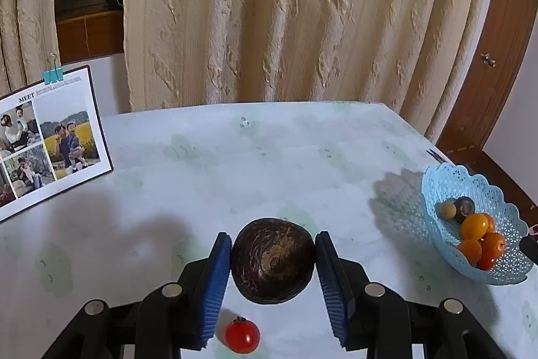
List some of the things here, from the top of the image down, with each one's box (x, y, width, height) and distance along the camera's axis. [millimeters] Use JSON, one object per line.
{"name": "teal binder clip", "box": [43, 53, 21, 32], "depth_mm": 223}
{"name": "light blue plastic basket", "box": [422, 163, 111, 122], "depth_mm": 354}
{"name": "orange fruit", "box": [460, 213, 29, 27], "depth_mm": 281}
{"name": "orange fruit", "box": [478, 232, 29, 38], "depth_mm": 265}
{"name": "orange fruit", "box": [456, 239, 26, 27], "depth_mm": 256}
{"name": "red cherry tomato", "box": [477, 255, 19, 16], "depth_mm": 253}
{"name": "red cherry tomato", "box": [224, 317, 36, 37], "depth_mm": 176}

